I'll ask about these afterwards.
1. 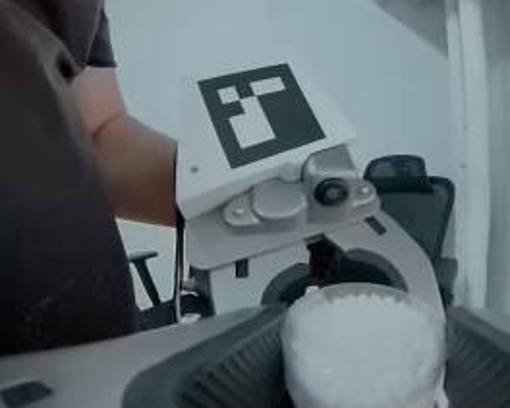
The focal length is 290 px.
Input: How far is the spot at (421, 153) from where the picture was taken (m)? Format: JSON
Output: {"result_m": 1.26}
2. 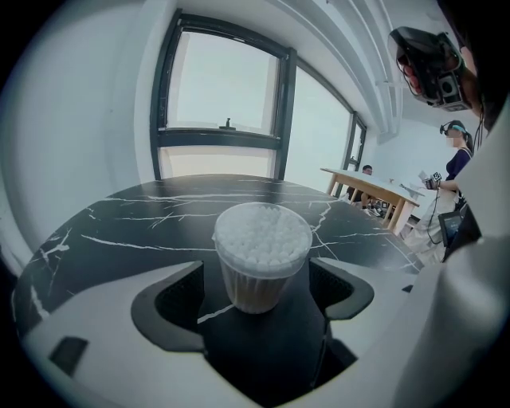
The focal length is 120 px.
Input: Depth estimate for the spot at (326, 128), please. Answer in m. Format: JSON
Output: {"result_m": 1.23}
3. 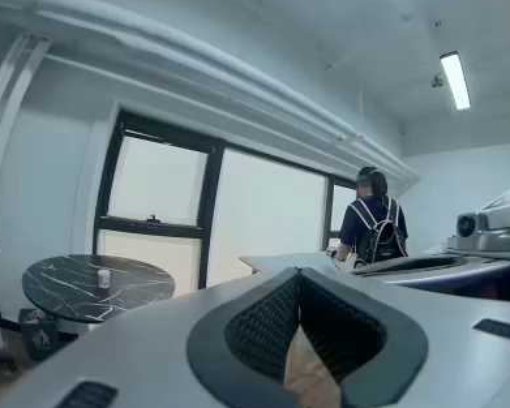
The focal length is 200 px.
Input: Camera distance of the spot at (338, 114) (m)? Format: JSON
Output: {"result_m": 2.10}
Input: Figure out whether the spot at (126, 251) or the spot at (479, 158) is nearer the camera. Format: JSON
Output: {"result": "spot at (126, 251)"}
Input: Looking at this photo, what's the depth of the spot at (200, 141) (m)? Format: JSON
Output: {"result_m": 1.76}
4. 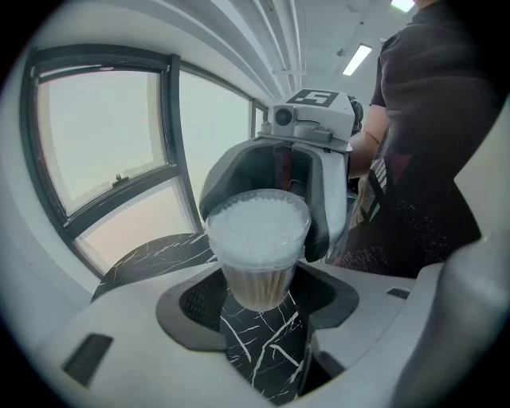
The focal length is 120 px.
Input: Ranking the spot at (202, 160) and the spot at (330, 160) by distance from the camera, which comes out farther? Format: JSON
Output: {"result": "spot at (202, 160)"}
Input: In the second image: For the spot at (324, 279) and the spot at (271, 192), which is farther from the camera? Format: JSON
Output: {"result": "spot at (271, 192)"}
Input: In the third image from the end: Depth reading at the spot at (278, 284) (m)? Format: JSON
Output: {"result_m": 0.08}
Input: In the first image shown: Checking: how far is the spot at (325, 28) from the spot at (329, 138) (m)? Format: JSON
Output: {"result_m": 1.53}
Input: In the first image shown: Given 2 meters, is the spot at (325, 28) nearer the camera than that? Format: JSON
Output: {"result": true}
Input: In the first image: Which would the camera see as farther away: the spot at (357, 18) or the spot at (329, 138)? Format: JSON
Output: {"result": "spot at (357, 18)"}
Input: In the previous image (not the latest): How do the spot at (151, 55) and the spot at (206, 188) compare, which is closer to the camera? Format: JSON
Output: {"result": "spot at (151, 55)"}
